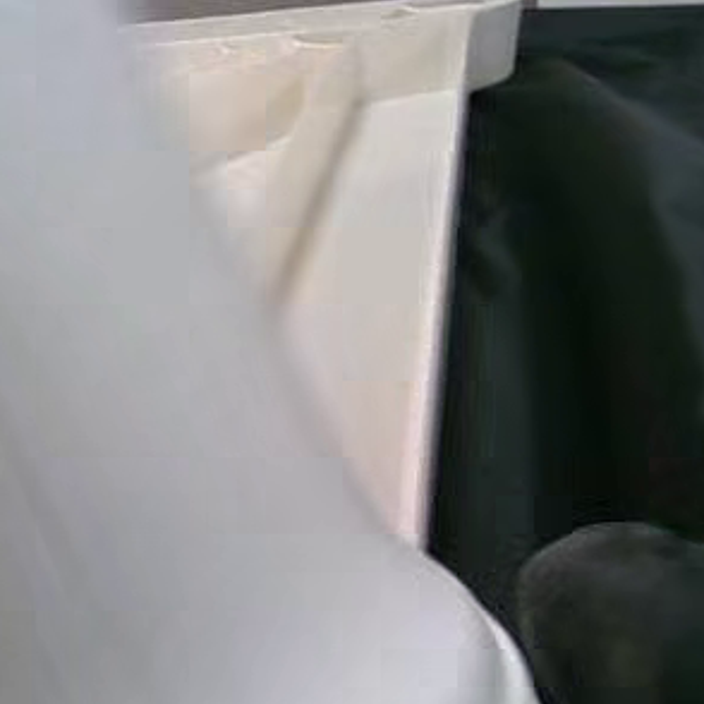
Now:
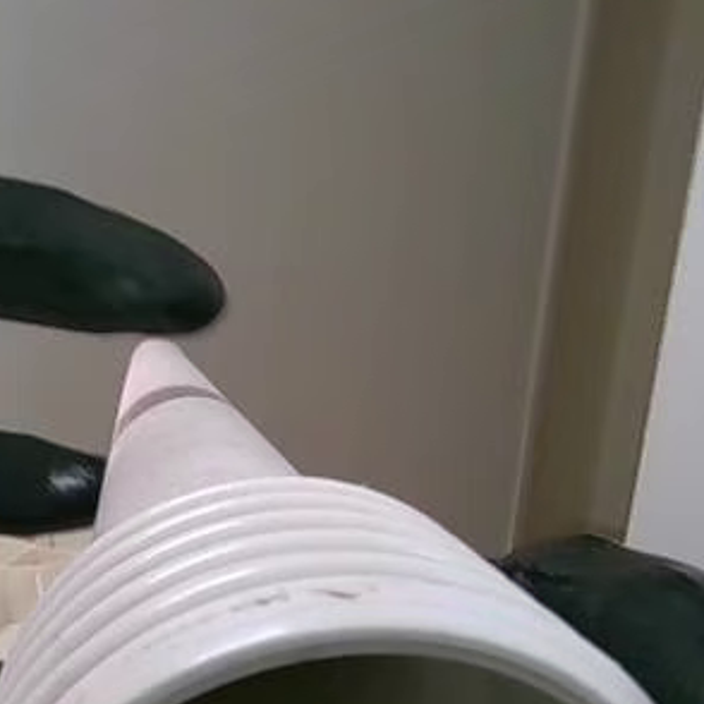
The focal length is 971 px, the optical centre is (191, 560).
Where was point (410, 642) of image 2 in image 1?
moved
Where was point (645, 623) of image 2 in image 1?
on the gripper
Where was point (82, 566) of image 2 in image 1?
moved
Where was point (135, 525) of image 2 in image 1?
moved
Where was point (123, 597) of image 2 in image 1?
moved
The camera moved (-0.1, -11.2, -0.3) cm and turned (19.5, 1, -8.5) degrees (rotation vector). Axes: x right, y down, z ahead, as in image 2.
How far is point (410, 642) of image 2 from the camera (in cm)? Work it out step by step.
Match in image 1: it moved, so can't triangulate
Depth ≈ 5.3 cm
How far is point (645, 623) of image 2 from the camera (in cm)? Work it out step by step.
Match in image 1: it moves with the camera, so can't triangulate
Depth ≈ 6.6 cm
